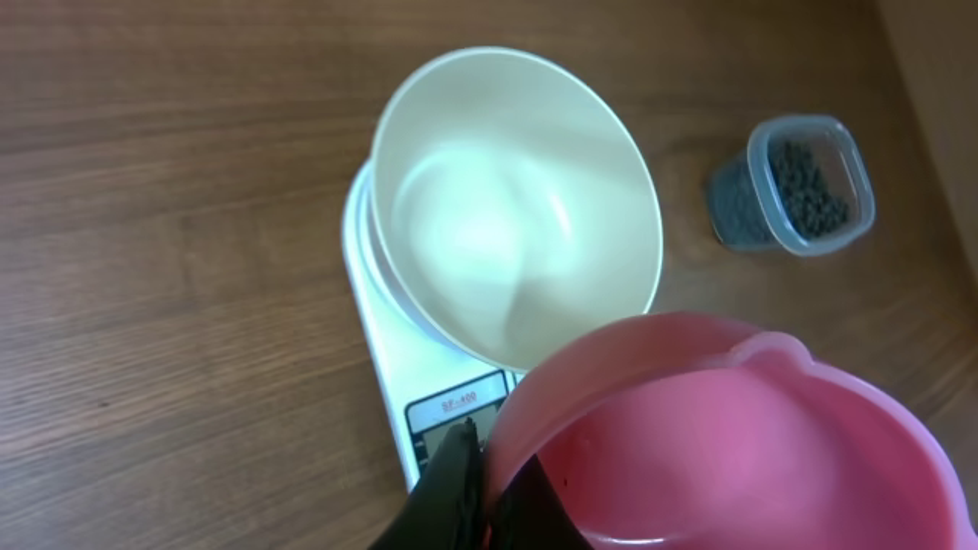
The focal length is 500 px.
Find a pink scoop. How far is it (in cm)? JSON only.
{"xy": [714, 445], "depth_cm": 10.3}
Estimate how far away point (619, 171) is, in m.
0.296
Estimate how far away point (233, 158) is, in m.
0.283
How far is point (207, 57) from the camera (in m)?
0.287
